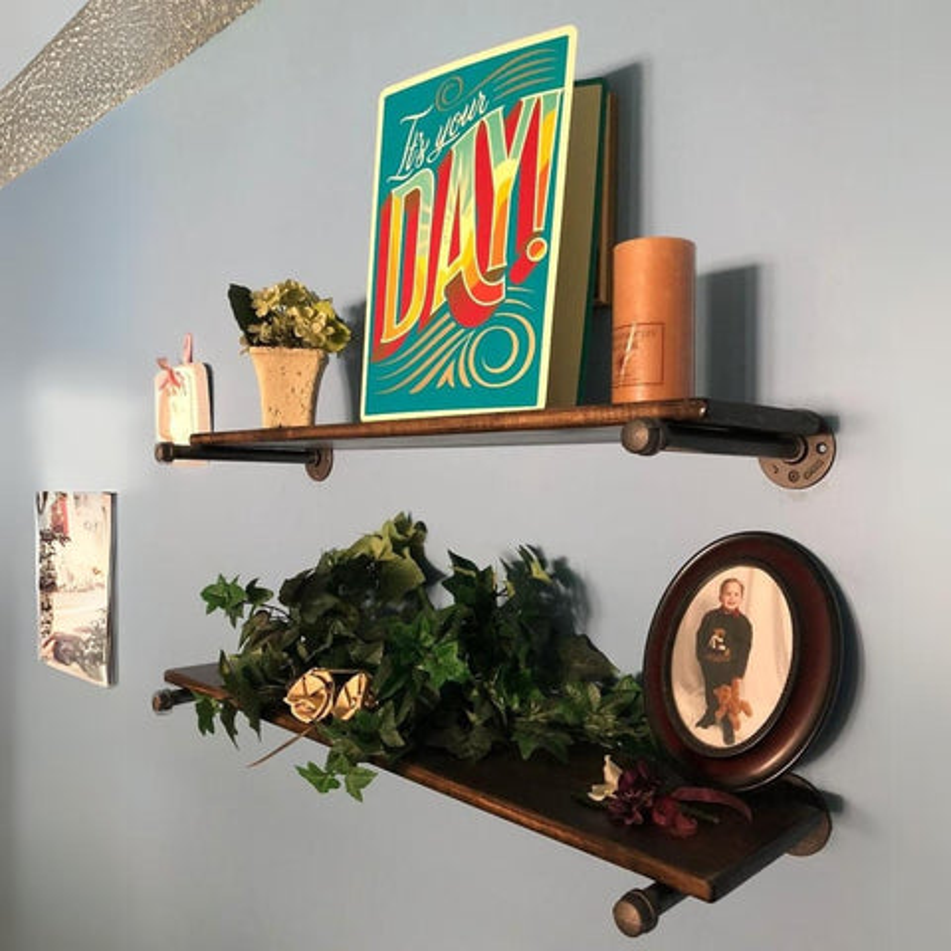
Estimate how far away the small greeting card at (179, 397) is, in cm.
140.9
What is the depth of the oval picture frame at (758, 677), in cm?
68.8
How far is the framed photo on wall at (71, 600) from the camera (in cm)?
173.2
